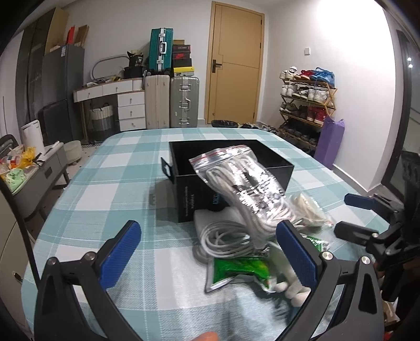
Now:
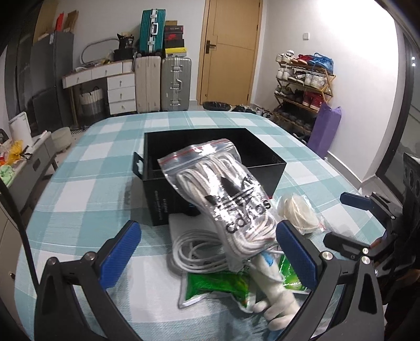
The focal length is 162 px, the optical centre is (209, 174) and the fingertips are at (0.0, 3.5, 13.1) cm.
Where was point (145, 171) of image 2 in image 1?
[175, 170]
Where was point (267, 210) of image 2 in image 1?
[282, 197]
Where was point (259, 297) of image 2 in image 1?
[280, 279]
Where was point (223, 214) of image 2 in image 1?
[247, 198]
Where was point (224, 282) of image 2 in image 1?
[248, 265]
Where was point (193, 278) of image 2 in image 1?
[219, 263]
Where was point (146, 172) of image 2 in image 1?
[177, 171]
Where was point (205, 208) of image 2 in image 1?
[232, 195]
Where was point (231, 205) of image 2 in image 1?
[253, 192]
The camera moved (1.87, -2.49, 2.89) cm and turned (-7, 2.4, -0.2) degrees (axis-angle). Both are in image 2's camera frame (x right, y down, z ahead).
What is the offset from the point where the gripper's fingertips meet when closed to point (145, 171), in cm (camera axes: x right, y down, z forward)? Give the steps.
Match in image 1: (175, 170)
Lens distortion: too large to triangulate
Estimated depth ≈ 15.8 cm
Right of the camera ≈ -6.6 cm
Down from the camera ≈ -0.3 cm
From the fingertips = (right, down, depth) - fingertips = (-6.6, -0.3, 15.8) - (0.0, 3.5, 13.1) = (-6.6, -3.8, 2.7) cm
Is that point where the fingertips would close? no
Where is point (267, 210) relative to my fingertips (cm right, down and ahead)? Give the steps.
Match in image 1: (282, 197)
Lens distortion: small
With the camera's turn undone = (282, 197) rotated by (7, -2.4, 0.2) degrees = (273, 177)
Parallax in y = 177 - 210 = -33 px
Pixels from centre = 177 - 174 = 3 px
Depth = (focal length × move down - pixels from centre × move ahead) / parallax = (162 × (-2.49) - 3 × 2.89) / (-33) = (-403.38 - 8.67) / (-33) = -412.05 / (-33) = 12.5 cm
Right of the camera ≈ 4.8 cm
Down from the camera ≈ 3.0 cm
From the fingertips = (right, down, depth) - fingertips = (4.8, 3.0, 12.5) - (0.0, 3.5, 13.1) = (4.8, -0.5, -0.6) cm
Is that point where the fingertips would close? maybe
